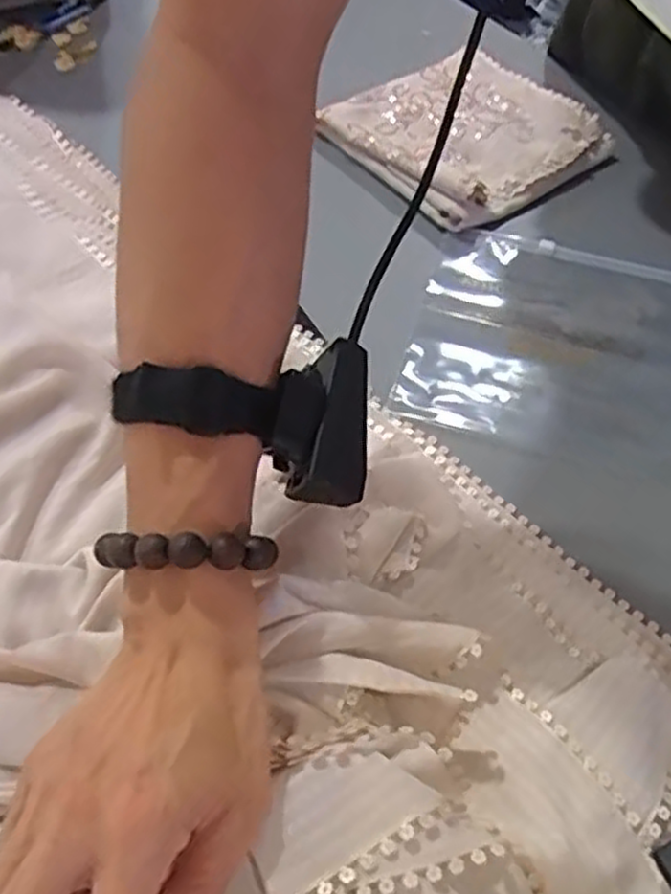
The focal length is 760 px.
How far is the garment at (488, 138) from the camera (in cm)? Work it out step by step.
Edge pixels: (317, 111), (611, 151)
True size: about 25.7 cm
Size in pixels = sqrt((611 - 317)^2 + (151 - 111)^2) = 297 px
Distance = focal length * true size / size in pixels = 760 * 25.7 / 297 = 65.8 cm
